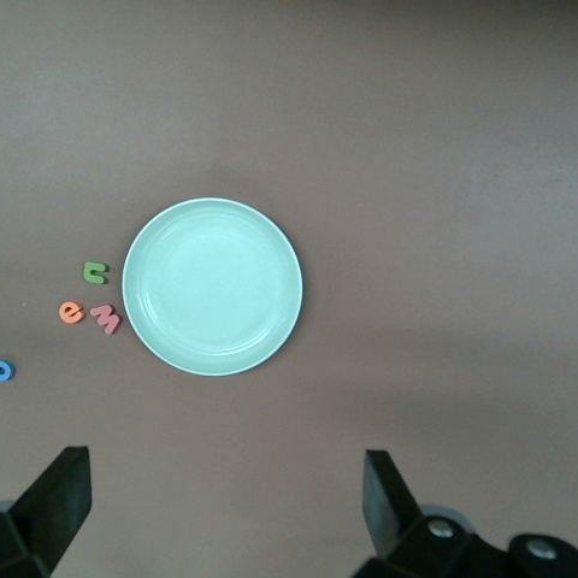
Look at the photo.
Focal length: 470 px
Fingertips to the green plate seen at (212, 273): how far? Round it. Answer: 38 cm
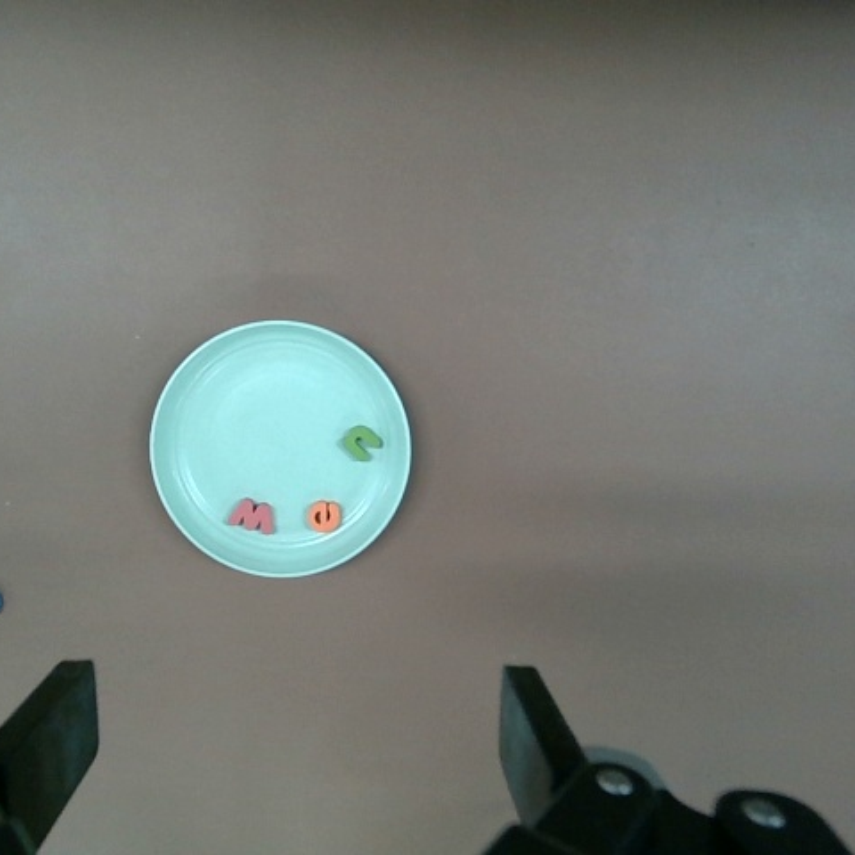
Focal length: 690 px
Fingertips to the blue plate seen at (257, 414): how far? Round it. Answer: 39 cm
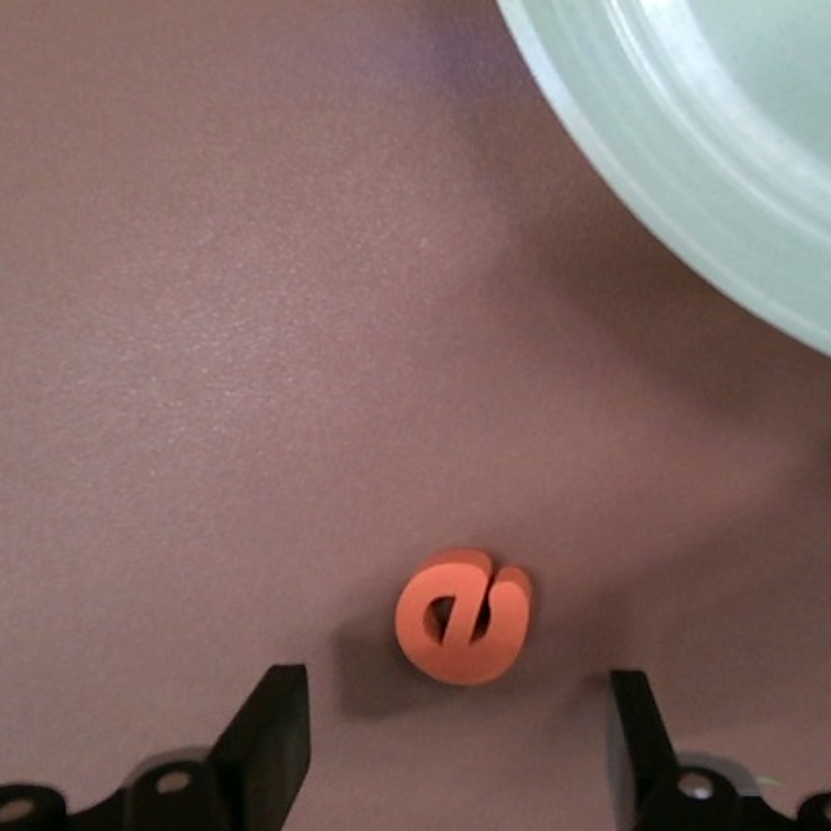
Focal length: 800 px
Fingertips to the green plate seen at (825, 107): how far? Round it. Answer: 13 cm
